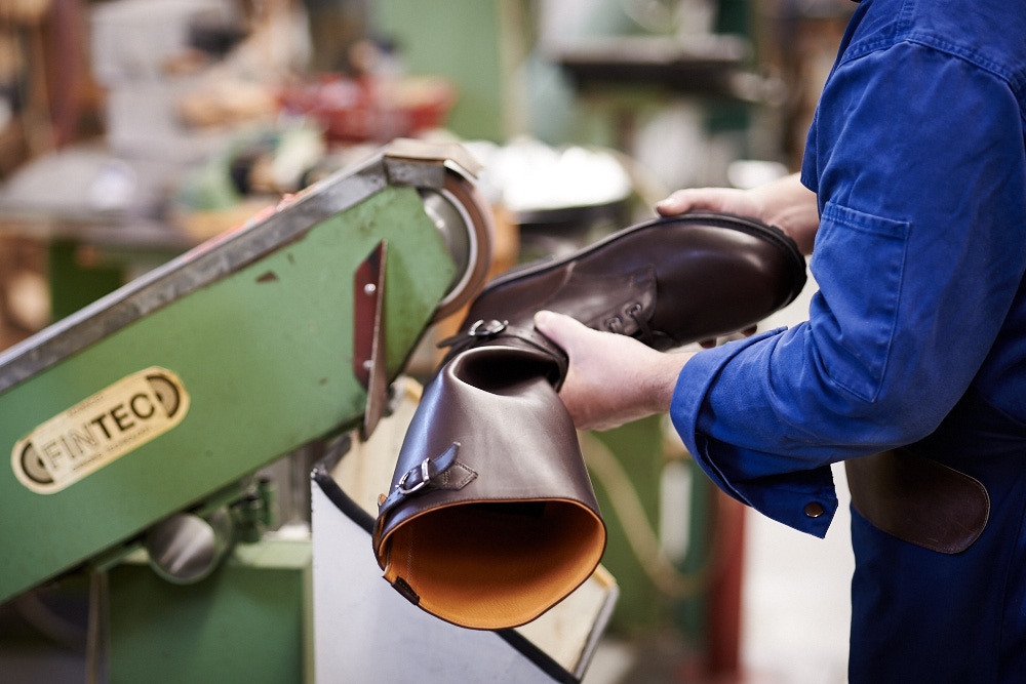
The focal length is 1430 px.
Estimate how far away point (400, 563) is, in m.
0.857
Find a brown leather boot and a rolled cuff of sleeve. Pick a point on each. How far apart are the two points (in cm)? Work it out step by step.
Brown leather boot: at (515, 428), depth ≈ 85.4 cm
Rolled cuff of sleeve: at (746, 464), depth ≈ 90.9 cm
Difference across the image ≈ 14.9 cm
Depth difference = 90.9 - 85.4 = 5.5 cm
Distance = √(difference across the image² + depth difference²) = √(14.9² + 5.5²) = 15.9 cm
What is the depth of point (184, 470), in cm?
102.9
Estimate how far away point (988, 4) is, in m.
0.794
